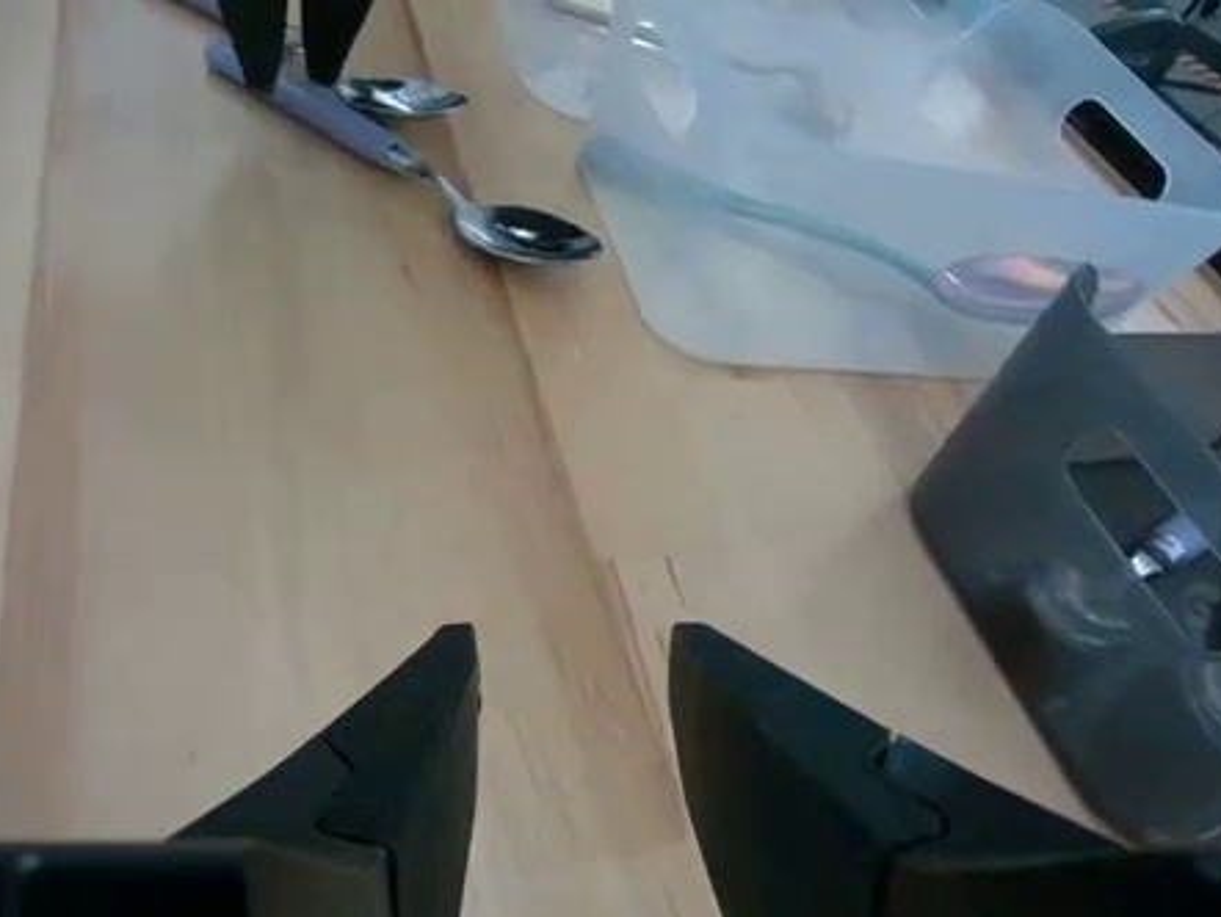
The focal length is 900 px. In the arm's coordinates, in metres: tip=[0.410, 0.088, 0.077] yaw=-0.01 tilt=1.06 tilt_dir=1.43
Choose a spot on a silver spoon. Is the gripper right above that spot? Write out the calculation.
Silver spoon: at (393, 98)
Where the gripper would land: (447, 875)
Error right in the image ≈ -0.035 m
Error up in the image ≈ 0.261 m
Image right, in the arm's axes = (cos(yaw), sin(yaw)) = (cos(-0.01), sin(-0.01)) = (1.000, -0.010)
Image up, in the arm's axes = (-sin(yaw), cos(yaw)) = (0.010, 1.000)
Move = error right · image right + error up · image up = -0.035 · (1.000, -0.010) + 0.261 · (0.010, 1.000) = (-0.032, 0.261) m
New position = tip + move = (0.410, 0.088) + (-0.032, 0.261) = (0.378, 0.349) m
Distance to move = √((-0.032)² + 0.261²) = 0.263 m
Lined up (within 0.02 m)? 0.263 ≥ 0.02, so no
